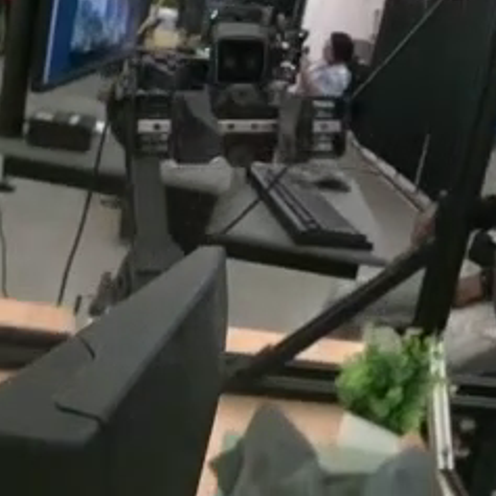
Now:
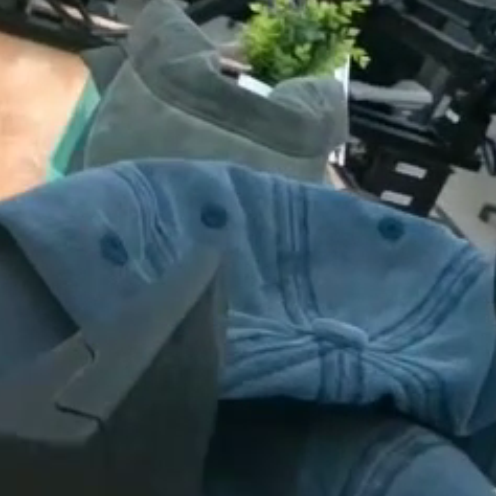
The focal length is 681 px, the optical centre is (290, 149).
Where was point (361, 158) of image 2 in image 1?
[473, 434]
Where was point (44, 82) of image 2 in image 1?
hidden
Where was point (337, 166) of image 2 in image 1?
[447, 471]
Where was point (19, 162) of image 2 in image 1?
out of view
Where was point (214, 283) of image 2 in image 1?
on the gripper
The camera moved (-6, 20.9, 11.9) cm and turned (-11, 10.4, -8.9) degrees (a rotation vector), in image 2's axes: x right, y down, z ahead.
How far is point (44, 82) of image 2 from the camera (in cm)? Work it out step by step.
In image 1: hidden, so can't triangulate
Depth ≈ 62.6 cm
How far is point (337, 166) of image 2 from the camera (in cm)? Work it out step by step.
In image 1: (447, 471)
Lens distortion: small
With the camera's turn undone = (447, 471) rotated by (11, -10.4, 8.9) degrees = (277, 328)
Shift in y = 328 − 166 = 162 px
Pixels from centre = 328 − 149 = 179 px
Depth = (focal length × move down − pixels from centre × move ahead) / shift = (681 × 20.9 − 179 × 11.9) / 162 = (14232.9 − 2130.1) / 162 = 12102.8 / 162 = 74.7 cm
